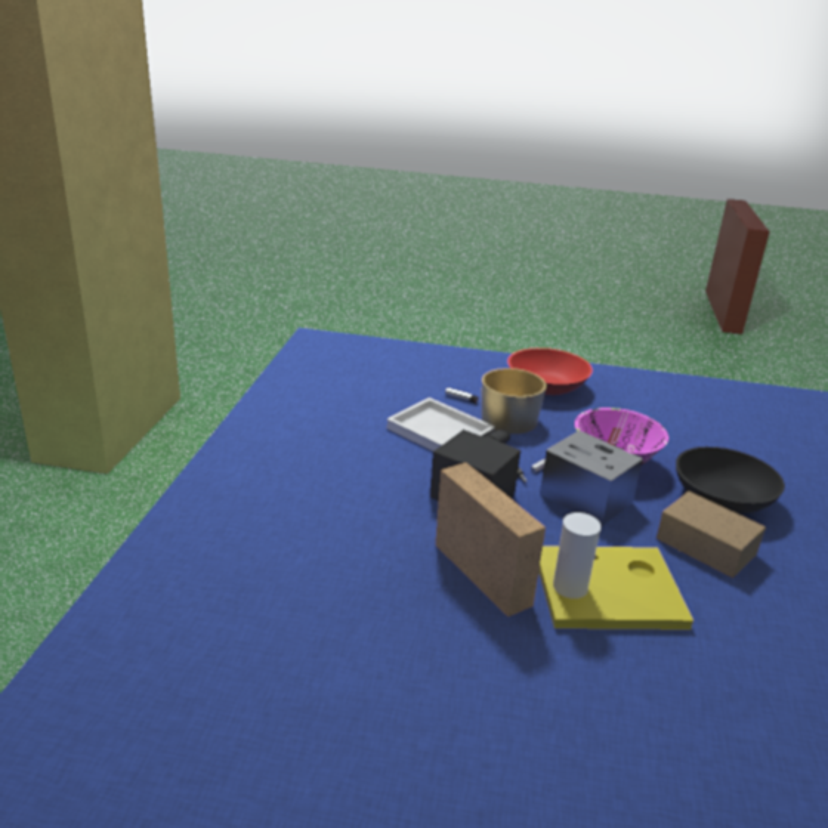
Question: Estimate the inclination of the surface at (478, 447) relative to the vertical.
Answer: 90°.

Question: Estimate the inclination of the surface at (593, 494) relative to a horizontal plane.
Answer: 90°.

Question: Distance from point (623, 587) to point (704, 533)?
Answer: 10.7 cm.

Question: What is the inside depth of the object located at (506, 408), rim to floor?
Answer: 5.0 cm.

